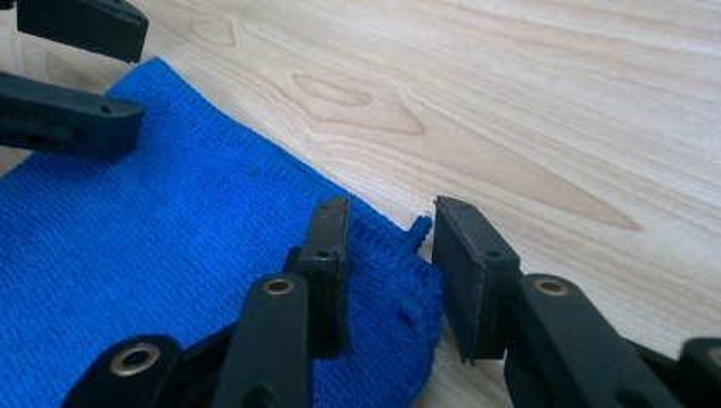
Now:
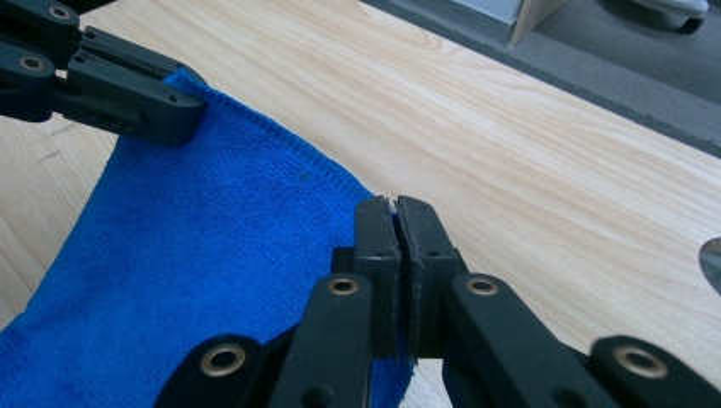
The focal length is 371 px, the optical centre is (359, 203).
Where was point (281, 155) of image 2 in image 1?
moved
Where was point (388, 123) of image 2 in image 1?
out of view
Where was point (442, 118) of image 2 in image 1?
out of view
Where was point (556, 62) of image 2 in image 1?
out of view
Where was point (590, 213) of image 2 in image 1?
[660, 23]
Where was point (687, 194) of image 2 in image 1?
out of view
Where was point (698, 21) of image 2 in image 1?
out of view
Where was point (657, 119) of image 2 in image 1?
out of view
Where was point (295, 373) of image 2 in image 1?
on the gripper
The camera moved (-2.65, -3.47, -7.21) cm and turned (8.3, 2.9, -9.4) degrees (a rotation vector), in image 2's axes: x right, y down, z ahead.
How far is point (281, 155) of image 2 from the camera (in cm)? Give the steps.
Same point in image 1: it moved, so can't triangulate
Depth: about 12.0 cm
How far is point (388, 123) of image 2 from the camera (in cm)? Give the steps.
Same point in image 1: out of view, so can't triangulate
Depth: about 27.2 cm
